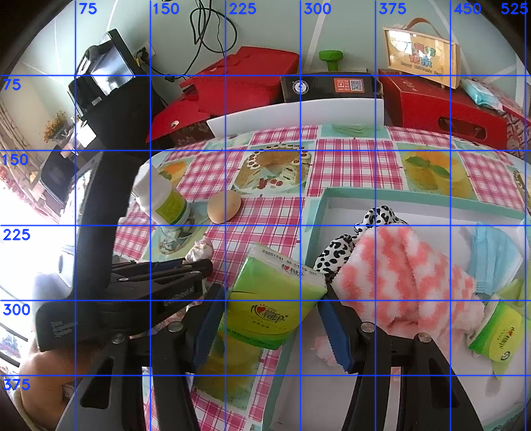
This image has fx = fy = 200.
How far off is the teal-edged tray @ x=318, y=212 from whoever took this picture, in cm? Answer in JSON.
{"answer_cm": 19.1}

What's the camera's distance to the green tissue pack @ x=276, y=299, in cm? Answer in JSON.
{"answer_cm": 10.5}

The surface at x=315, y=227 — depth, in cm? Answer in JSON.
{"answer_cm": 18.5}

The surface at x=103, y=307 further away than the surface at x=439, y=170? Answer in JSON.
{"answer": false}

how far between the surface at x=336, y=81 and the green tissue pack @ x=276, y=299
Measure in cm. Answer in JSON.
{"answer_cm": 39.5}

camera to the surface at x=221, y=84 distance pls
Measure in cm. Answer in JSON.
{"answer_cm": 35.3}

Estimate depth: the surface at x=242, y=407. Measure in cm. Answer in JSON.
{"answer_cm": 13.4}

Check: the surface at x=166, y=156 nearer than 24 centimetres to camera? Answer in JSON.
{"answer": false}

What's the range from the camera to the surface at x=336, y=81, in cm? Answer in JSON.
{"answer_cm": 29.1}

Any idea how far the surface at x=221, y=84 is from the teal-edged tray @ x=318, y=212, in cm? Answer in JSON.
{"answer_cm": 38.0}

